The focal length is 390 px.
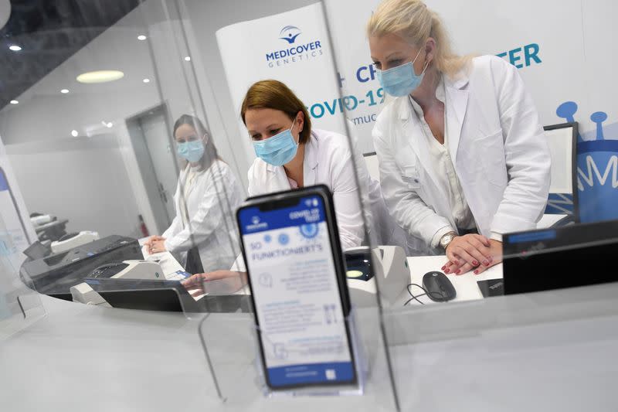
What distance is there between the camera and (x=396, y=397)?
51 centimetres

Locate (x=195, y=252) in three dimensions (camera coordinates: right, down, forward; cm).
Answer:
(-28, 11, 97)

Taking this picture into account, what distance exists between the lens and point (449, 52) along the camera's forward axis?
4.24 ft

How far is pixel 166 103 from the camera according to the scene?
3.33ft

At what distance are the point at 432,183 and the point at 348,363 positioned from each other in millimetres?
922

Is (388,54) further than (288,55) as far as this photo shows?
Yes

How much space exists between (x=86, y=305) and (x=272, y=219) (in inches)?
40.1

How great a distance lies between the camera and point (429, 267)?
1.12 meters

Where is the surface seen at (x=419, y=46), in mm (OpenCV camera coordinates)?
(333, -481, 1191)

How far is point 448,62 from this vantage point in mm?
1270

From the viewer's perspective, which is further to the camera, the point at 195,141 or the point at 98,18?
the point at 98,18

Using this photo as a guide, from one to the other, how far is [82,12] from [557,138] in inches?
66.4

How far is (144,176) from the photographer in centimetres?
133

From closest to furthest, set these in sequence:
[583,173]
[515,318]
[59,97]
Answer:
1. [515,318]
2. [583,173]
3. [59,97]

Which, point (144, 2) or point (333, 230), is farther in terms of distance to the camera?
point (144, 2)

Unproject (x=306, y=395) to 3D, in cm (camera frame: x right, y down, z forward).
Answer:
(0, 25, 52)

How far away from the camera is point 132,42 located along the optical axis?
4.02 ft

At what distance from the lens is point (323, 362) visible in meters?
0.50

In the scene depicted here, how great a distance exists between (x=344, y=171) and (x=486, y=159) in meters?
0.78

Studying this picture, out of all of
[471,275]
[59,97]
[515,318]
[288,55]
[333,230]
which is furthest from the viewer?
[59,97]

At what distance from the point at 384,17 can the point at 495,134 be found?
1.60 ft

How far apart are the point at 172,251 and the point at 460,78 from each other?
1047mm

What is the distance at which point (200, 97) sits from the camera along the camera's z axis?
0.96 metres
